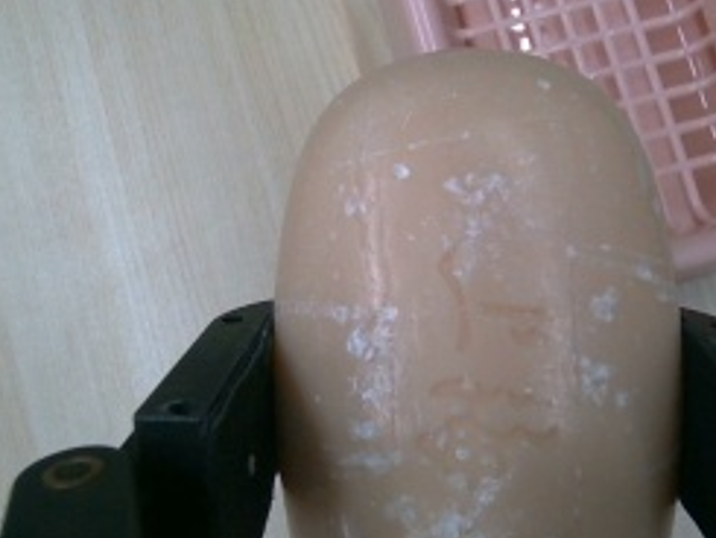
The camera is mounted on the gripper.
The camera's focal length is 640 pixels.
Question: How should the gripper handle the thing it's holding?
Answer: Hold it by its sides with a steady, moderate grip, since its smooth surface could slip.

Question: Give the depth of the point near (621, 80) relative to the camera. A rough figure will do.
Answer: 6 in.

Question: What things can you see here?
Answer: Tan rounded bar, pink basket, black gripper, wooden surface

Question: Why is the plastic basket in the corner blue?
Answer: It's actually pink.

